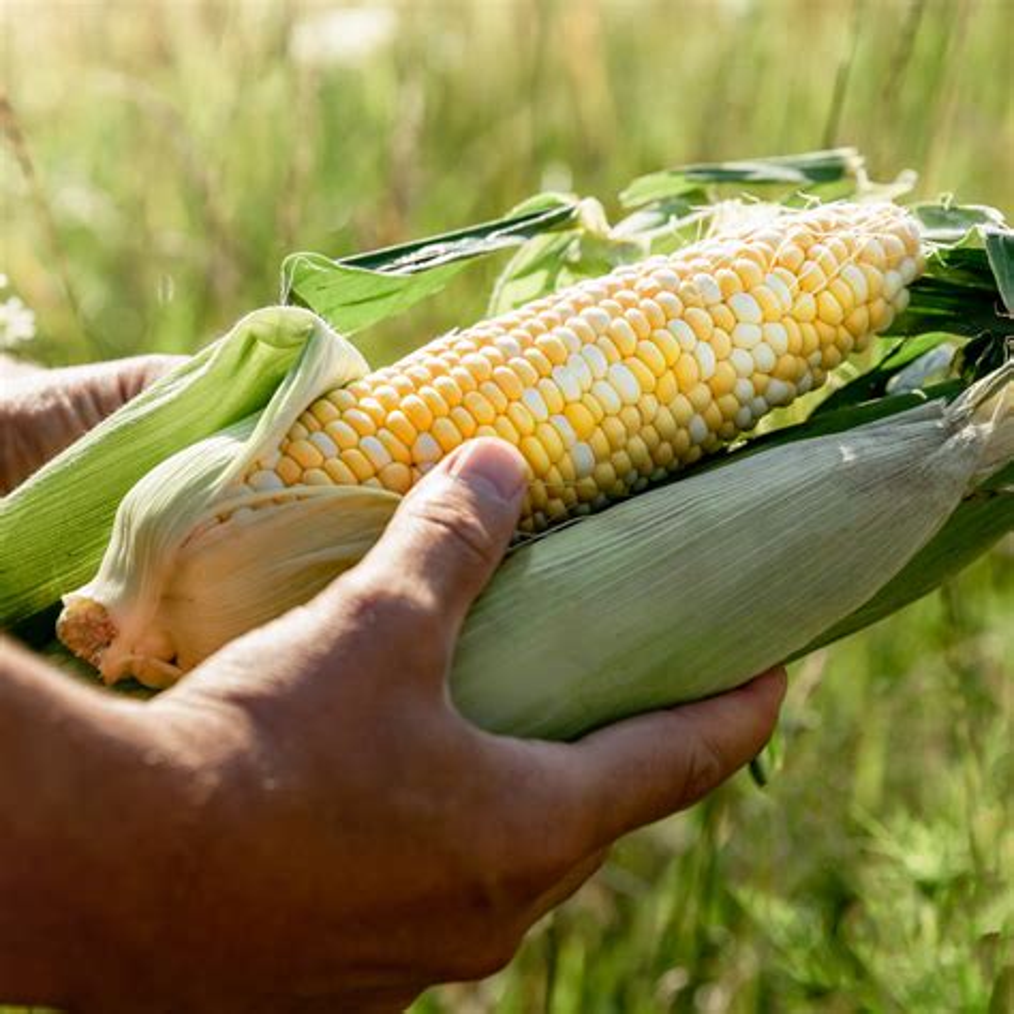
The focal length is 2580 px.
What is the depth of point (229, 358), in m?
0.579
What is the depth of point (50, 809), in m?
0.461
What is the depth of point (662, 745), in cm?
53.9
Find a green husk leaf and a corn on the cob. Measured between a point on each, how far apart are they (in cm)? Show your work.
Green husk leaf: at (409, 266), depth ≈ 62.2 cm
Corn on the cob: at (495, 379), depth ≈ 57.4 cm
Offset across the image ≈ 3.6 cm
Depth offset = 62.2 - 57.4 = 4.8 cm
Distance = √(offset across the image² + depth offset²) = √(3.6² + 4.8²) = 6.0 cm
